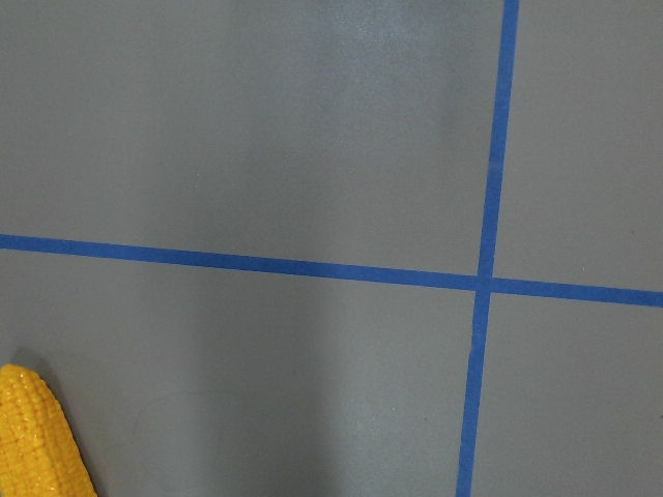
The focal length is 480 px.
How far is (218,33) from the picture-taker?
322 mm

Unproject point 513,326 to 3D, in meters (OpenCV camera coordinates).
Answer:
(0.121, 0.053, 0.319)

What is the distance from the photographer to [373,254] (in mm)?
322

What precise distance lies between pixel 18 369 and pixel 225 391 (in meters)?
0.14

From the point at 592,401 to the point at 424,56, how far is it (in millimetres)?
255

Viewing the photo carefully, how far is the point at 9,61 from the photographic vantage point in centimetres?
32.9

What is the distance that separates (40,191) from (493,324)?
1.061 ft

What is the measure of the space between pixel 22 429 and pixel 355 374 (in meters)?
0.21

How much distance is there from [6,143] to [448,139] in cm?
30.4

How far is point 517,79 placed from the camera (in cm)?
31.3

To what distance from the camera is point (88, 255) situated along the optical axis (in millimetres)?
331

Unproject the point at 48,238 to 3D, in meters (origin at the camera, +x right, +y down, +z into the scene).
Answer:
(-0.197, -0.006, 0.332)

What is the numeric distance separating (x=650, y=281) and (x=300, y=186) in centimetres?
23.9

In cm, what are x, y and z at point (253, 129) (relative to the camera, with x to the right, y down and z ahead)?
(-5.3, -7.9, 32.3)

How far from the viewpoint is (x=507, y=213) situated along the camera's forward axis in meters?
0.32

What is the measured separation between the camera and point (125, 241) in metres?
0.33

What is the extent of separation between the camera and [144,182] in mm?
328

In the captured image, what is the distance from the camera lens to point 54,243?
1.090 ft
